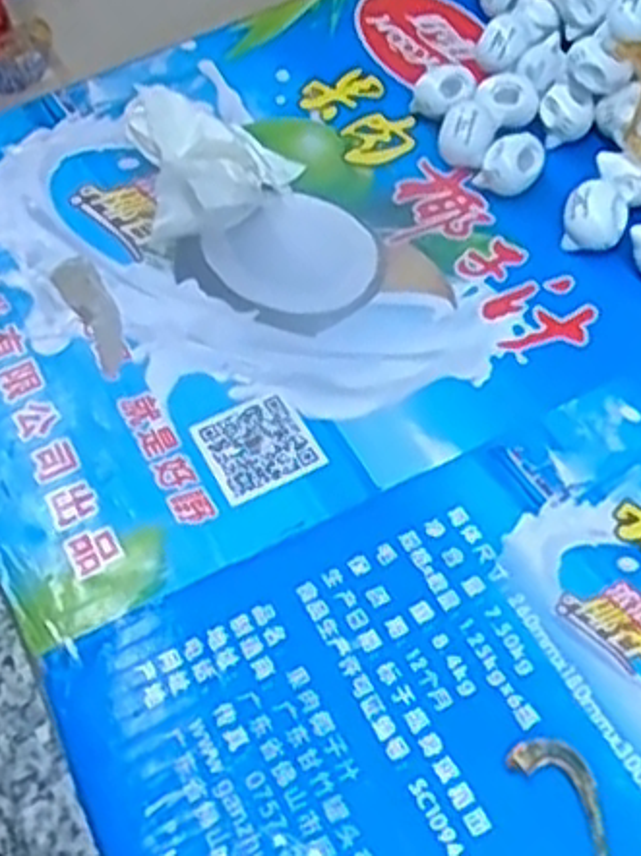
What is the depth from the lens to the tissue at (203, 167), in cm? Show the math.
Opposite edges: (125, 110), (302, 170)
Real span parallel to the image plane ≈ 7.3 cm
Apparent span = √((302 − 125)² + (170 − 110)²) = 187 px
Focal length ≈ 1120 px
Distance = focal length × real span / apparent span = 1120 × 7.3 / 187 = 43.7 cm
